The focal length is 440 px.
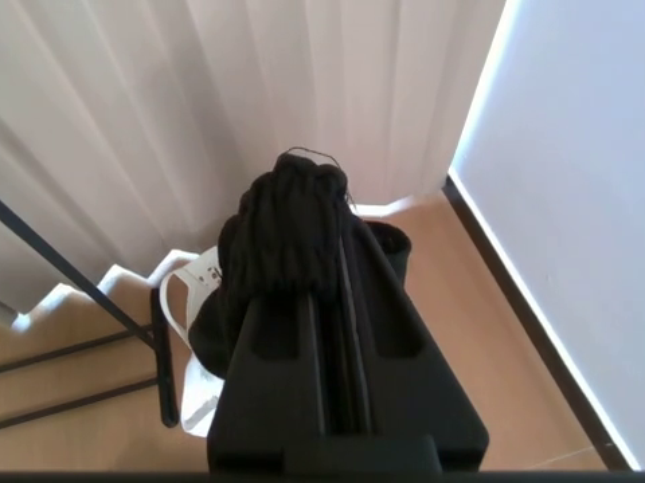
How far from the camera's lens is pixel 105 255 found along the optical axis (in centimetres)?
125.7

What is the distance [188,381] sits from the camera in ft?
2.773

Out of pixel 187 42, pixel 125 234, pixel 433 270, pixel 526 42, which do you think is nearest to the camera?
pixel 187 42

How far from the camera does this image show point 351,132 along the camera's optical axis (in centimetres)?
112.3

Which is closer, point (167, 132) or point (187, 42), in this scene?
point (187, 42)

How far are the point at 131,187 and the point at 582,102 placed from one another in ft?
3.298

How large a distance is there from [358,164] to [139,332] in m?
0.741

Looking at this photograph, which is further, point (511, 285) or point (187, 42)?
point (511, 285)

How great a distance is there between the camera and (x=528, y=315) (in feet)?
3.998

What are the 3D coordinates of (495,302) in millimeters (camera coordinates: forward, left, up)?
(1308, -499, -178)

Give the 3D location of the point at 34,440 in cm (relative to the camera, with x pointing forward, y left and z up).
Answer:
(111.7, 78.5, -54.5)

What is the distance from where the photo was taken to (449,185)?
1446 mm

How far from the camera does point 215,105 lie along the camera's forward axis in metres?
0.918

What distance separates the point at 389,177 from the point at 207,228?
1.863 feet

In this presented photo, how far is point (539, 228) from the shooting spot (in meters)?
1.075

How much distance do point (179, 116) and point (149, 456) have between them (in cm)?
86.2

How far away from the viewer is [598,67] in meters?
0.789

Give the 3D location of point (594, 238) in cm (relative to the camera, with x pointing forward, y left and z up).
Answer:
(91.8, -54.6, 0.7)

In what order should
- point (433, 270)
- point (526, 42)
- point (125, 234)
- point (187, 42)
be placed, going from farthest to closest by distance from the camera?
point (433, 270), point (125, 234), point (526, 42), point (187, 42)

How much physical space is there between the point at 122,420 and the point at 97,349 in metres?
0.237

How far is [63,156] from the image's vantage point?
2.932 feet

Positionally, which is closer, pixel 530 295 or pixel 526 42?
pixel 526 42

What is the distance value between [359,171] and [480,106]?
1.158 ft
